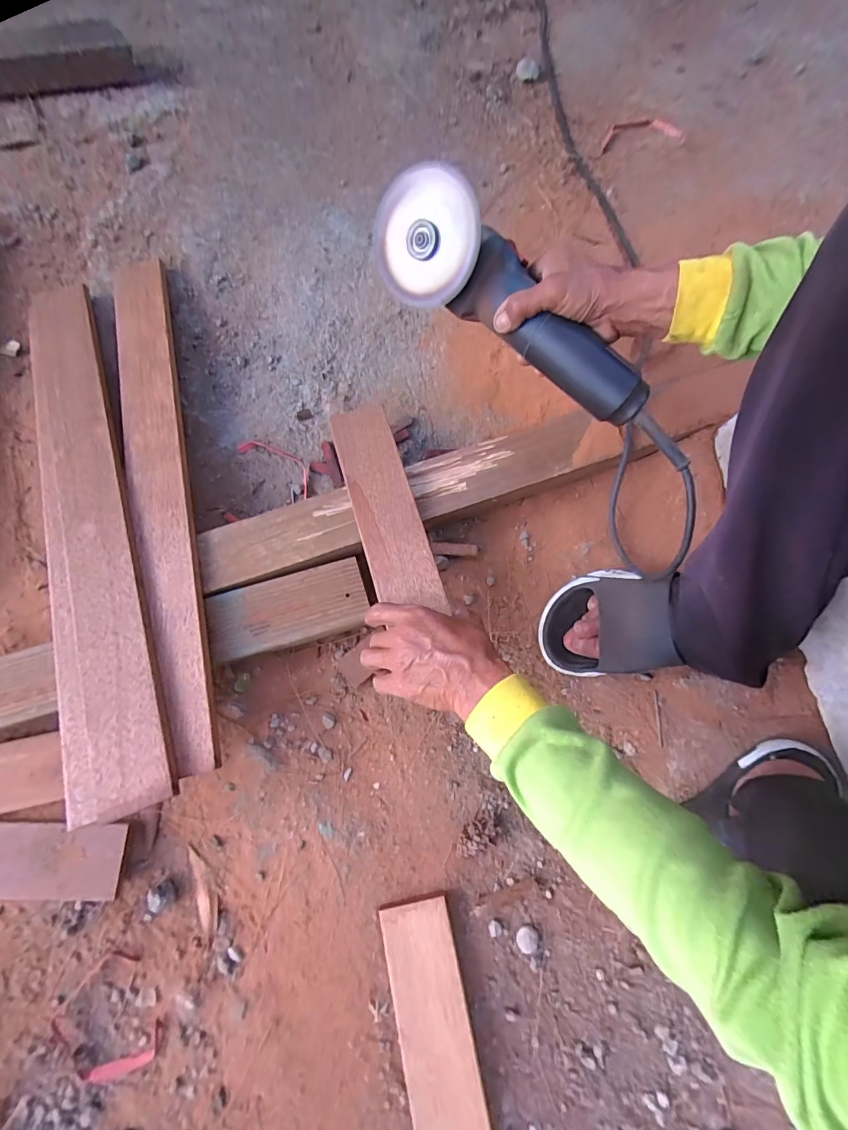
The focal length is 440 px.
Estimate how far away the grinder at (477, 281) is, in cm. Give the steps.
Endpoints: (398, 175), (620, 426)
Physical span ≈ 30.0 cm
Span in the image = sqrt((620 - 398)^2 + (426 - 175)^2) = 335 px
Distance = focal length * physical span / span in the image = 440 * 30.0 / 335 = 39.4 cm
